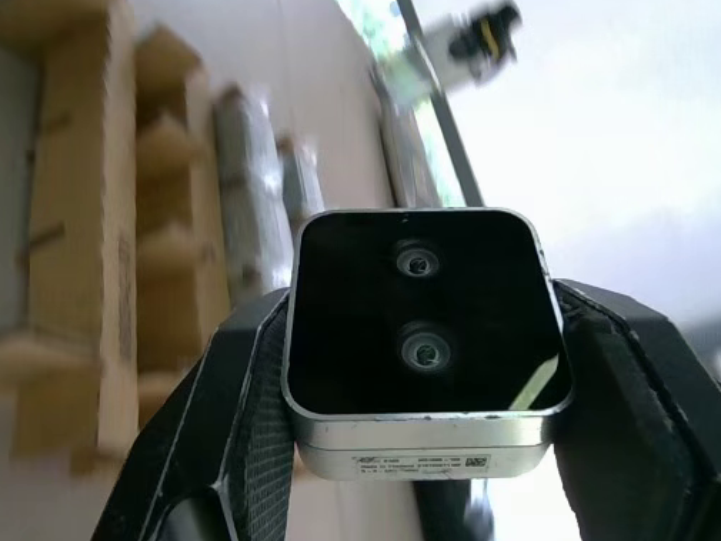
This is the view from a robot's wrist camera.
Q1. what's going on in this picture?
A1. a black gripper is holding a silver device with a glossy black face and two round lenses, with cardboard boxes blurred behind it.

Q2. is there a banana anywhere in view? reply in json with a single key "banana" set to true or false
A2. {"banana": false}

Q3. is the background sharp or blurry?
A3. pretty blurry

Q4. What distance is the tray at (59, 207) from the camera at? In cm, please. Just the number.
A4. 18.8

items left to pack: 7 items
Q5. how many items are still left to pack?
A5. 7 items

